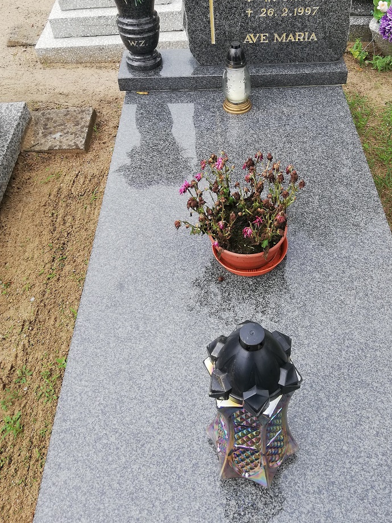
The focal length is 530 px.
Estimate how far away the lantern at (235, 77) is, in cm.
182.1
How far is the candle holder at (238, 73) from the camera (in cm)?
182.1
